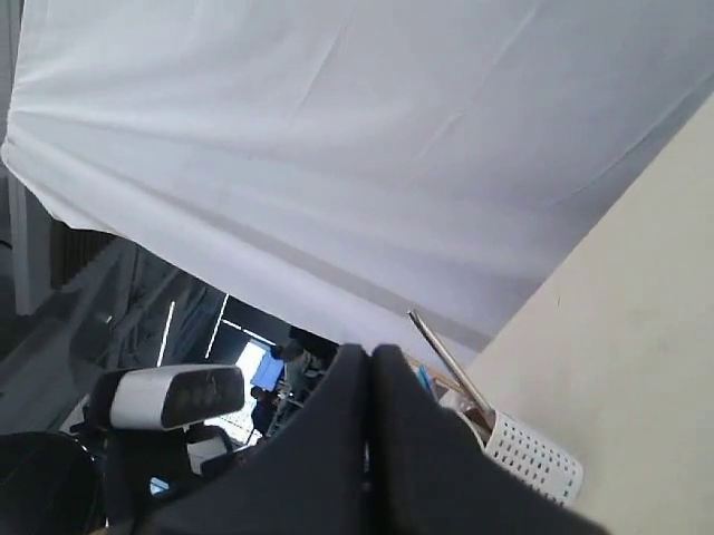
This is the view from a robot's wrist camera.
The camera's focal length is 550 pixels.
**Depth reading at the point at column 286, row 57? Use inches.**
37.4 inches.

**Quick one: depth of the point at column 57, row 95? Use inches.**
42.5 inches.

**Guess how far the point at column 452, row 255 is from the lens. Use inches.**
41.3 inches.

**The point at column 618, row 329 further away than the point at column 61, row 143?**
No.

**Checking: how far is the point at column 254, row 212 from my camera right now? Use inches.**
43.0 inches.

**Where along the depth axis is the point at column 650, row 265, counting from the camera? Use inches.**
21.2 inches.

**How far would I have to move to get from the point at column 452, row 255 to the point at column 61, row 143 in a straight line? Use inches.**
32.4 inches.

